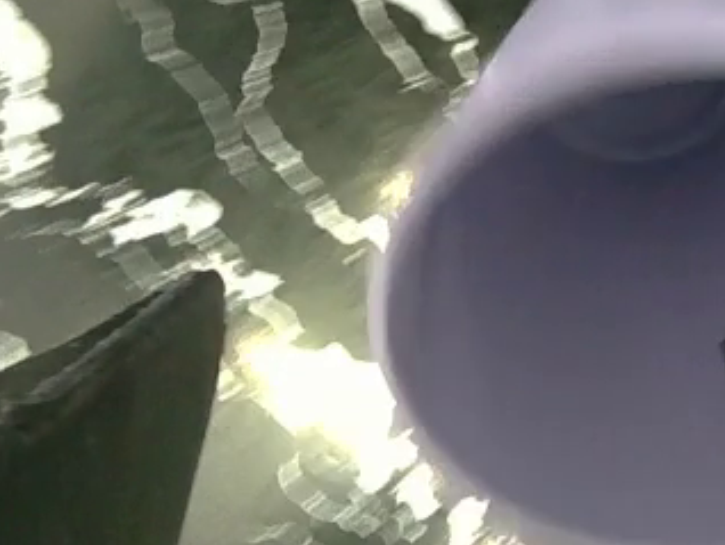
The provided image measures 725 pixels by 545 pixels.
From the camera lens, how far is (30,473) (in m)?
0.10

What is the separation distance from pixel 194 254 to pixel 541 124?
0.400 ft

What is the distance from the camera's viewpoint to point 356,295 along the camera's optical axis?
0.921ft

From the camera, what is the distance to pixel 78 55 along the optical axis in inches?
10.44

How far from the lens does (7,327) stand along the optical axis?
32.3 centimetres

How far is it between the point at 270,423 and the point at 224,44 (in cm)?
13.0

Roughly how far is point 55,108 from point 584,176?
15.9 cm

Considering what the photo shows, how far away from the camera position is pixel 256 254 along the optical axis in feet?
0.93

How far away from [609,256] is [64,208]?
177mm

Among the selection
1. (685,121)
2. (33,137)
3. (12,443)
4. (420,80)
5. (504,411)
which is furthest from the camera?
(33,137)

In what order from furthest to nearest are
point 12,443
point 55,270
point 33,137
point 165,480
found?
point 55,270, point 33,137, point 165,480, point 12,443

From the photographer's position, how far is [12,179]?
0.960 ft

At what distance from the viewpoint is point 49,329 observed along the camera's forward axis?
0.32 meters

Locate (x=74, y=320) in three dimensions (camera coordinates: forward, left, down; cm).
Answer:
(31.4, 9.5, 1.5)

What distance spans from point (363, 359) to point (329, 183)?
0.06m

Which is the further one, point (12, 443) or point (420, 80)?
point (420, 80)

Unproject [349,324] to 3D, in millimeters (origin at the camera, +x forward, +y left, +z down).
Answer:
(287, 3, 16)

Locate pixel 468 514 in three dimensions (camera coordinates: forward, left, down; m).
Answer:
(0.313, -0.037, 0.082)

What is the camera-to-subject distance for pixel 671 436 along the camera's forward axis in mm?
154

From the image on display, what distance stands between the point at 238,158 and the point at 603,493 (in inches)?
6.30

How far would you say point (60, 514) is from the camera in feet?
0.33

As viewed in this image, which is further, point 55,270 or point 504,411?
point 55,270

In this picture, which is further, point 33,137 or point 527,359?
point 33,137
